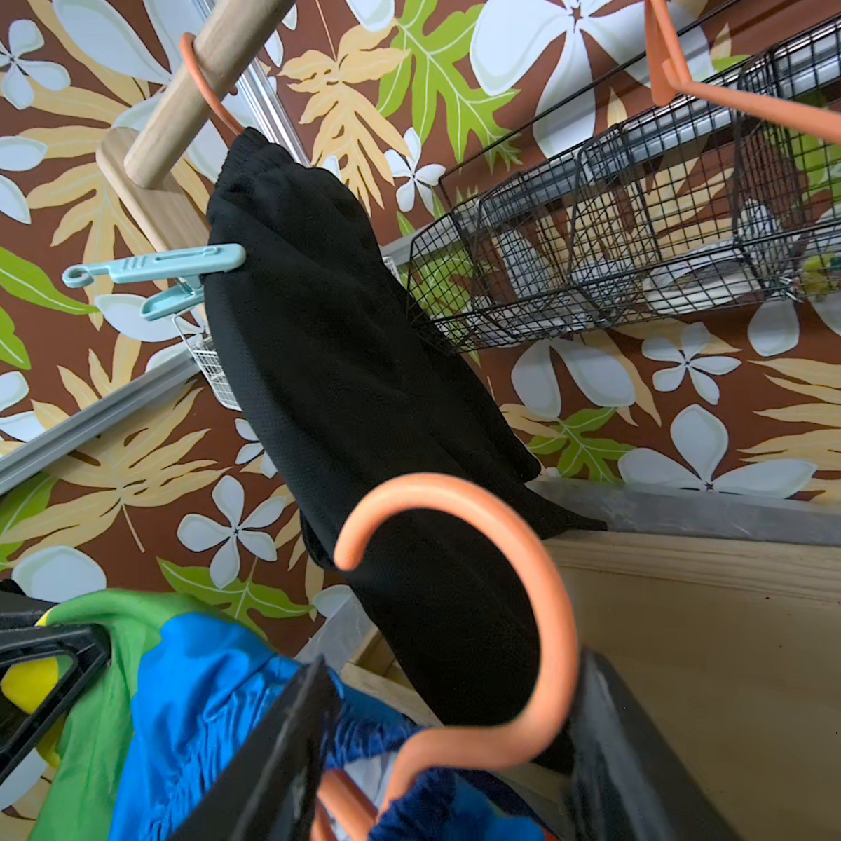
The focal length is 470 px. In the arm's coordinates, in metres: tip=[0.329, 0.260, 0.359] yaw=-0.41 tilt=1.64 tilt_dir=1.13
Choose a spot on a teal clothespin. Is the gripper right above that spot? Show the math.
Teal clothespin: at (185, 264)
Where the gripper would land: (482, 726)
Offset right in the picture ≈ -0.081 m
Offset up in the picture ≈ 0.151 m
Picture right, in the arm's axes = (cos(yaw), sin(yaw)) = (cos(-0.41), sin(-0.41)) = (0.917, -0.399)
Picture up, in the arm's axes = (-sin(yaw), cos(yaw)) = (0.399, 0.917)
Move = offset right * picture right + offset up * picture up = -0.081 * (0.917, -0.399) + 0.151 * (0.399, 0.917) = (-0.014, 0.171) m
Goal = tip + move = (0.329, 0.260) + (-0.014, 0.171) = (0.315, 0.431) m
Length of the move = sqrt((-0.014)^2 + 0.171^2) = 0.172 m
Lined up (within 0.02 m)? 0.172 >= 0.02, so no
